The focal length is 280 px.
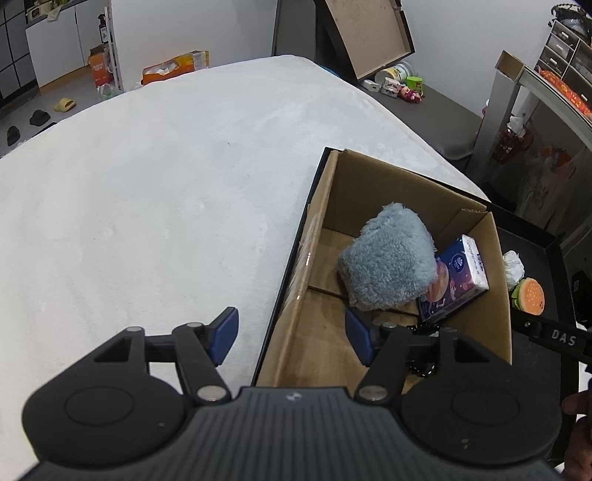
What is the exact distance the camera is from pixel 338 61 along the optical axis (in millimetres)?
522

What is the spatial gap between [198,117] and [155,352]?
14.56 inches

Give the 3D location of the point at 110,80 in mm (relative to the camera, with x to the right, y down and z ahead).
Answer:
(-1152, -1053, 1213)

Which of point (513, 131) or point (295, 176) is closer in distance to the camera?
point (295, 176)

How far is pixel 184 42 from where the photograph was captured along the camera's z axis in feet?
3.170

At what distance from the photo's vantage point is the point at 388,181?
0.196 meters

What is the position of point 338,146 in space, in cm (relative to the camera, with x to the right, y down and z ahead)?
(6.2, -13.5, 34.9)

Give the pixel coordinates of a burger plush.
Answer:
[529, 296]

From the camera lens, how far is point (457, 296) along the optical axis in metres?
0.174

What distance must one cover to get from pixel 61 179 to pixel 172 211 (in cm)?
20.6

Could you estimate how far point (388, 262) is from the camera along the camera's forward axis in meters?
0.167

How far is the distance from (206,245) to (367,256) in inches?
5.66

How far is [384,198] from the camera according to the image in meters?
0.209

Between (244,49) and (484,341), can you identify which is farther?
(244,49)

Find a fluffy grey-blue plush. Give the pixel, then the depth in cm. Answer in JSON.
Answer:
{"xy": [389, 259], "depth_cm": 16.7}

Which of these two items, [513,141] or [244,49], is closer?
[513,141]

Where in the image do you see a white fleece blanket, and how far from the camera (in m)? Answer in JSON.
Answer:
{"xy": [167, 178], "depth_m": 0.285}

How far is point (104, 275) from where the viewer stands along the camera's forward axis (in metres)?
0.210

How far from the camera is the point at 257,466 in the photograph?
0.123ft

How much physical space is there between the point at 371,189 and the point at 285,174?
0.127 meters

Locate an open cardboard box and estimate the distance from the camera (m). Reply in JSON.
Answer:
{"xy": [374, 181], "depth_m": 0.200}

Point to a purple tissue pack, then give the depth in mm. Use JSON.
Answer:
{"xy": [455, 281], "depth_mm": 178}
